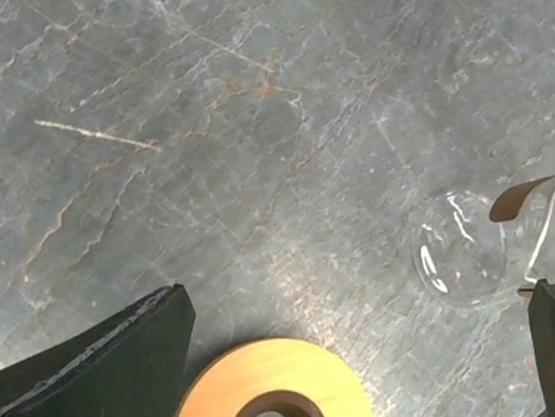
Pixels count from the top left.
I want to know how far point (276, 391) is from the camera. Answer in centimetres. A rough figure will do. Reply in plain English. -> From the lens, point (276, 391) is about 37 cm away.
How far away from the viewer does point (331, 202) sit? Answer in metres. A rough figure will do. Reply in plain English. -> The camera sees point (331, 202) at a depth of 0.42 m.
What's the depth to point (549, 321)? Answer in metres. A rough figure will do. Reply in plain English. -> The range from the camera to point (549, 321) is 0.13 m.
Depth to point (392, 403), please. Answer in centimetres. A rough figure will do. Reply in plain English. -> Measured from the camera, point (392, 403) is 42 cm away.
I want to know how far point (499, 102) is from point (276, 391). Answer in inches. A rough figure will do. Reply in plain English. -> The distance of point (499, 102) from point (276, 391) is about 11 in.
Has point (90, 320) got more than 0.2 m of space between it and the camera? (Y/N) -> Y
